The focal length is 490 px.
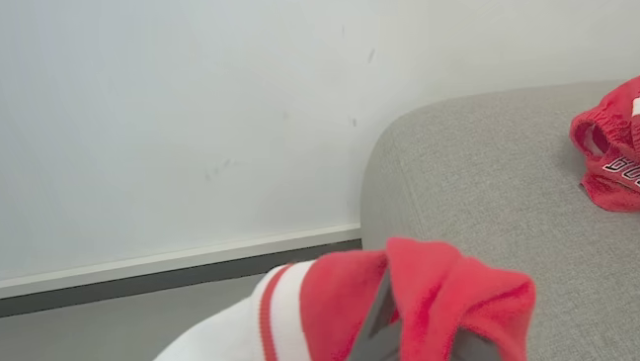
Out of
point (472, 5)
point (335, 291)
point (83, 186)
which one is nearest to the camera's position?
point (335, 291)

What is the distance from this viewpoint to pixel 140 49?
2.123 ft

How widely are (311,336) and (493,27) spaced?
0.614 meters

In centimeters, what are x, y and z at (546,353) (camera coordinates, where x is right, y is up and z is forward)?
(14.0, -10.8, 27.3)

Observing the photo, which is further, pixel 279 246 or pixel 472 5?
pixel 279 246

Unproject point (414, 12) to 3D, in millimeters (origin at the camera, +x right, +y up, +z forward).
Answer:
(119, 209, 629)

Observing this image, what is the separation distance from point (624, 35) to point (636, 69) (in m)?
0.062

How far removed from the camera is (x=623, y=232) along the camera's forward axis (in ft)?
1.057

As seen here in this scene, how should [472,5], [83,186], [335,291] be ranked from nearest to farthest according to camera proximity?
[335,291], [472,5], [83,186]

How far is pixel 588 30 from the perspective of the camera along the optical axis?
0.642 metres

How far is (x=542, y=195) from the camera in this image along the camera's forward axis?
377 mm

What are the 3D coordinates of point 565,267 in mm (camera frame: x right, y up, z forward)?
(173, -60, 316)

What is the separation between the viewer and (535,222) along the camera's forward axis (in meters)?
0.357

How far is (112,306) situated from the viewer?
81.9 centimetres

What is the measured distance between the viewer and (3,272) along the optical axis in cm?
80.9

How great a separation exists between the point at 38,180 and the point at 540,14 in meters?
0.693

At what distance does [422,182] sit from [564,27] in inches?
14.54

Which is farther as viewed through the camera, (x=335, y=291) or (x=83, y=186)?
(x=83, y=186)

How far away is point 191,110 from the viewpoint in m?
0.689

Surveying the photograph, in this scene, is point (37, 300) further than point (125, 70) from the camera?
Yes

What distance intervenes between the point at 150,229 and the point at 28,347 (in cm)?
23.7

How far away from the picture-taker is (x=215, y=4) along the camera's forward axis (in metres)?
0.622

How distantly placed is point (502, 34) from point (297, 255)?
451 mm
